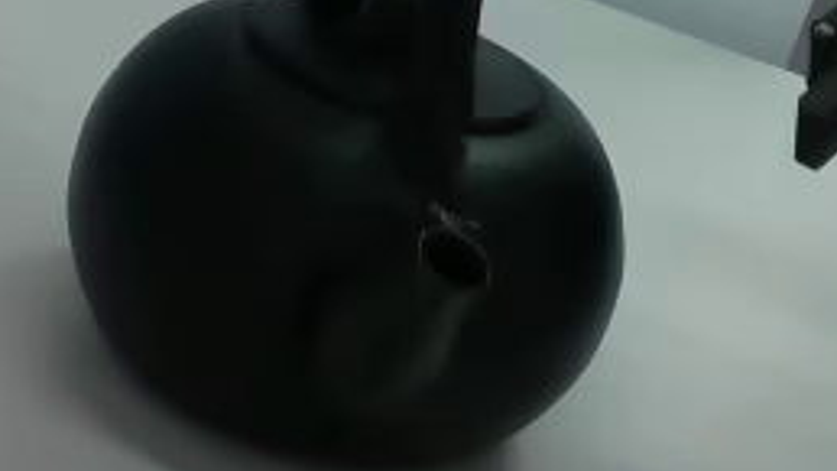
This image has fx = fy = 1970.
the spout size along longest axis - 4 cm
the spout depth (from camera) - 39 cm
